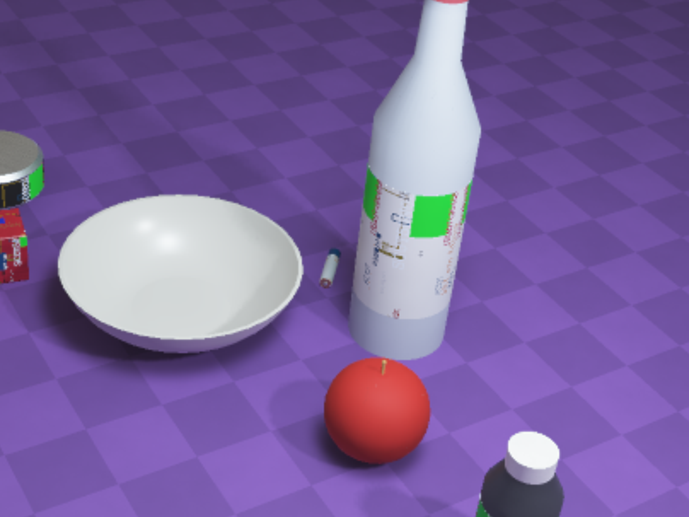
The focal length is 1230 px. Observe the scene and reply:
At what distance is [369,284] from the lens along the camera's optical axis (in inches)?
35.98

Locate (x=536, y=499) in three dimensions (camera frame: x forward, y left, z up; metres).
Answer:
(0.720, -0.112, -0.140)

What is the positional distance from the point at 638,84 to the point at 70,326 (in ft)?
2.38

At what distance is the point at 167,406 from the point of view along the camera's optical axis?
0.88m

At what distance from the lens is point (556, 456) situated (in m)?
0.72

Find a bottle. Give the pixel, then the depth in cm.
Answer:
(418,183), 84.8 cm

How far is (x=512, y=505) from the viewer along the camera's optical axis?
28.41 inches

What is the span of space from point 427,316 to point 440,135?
0.511 ft

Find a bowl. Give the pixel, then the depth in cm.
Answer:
(179, 272), 99.6 cm

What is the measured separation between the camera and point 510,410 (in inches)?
35.71

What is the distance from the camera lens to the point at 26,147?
106.9 centimetres

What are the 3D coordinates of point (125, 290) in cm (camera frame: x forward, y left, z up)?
(96.9, 17.3, -2.5)

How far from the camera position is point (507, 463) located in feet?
2.37

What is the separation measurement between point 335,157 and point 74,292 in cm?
34.4

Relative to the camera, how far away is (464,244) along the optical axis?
3.526ft
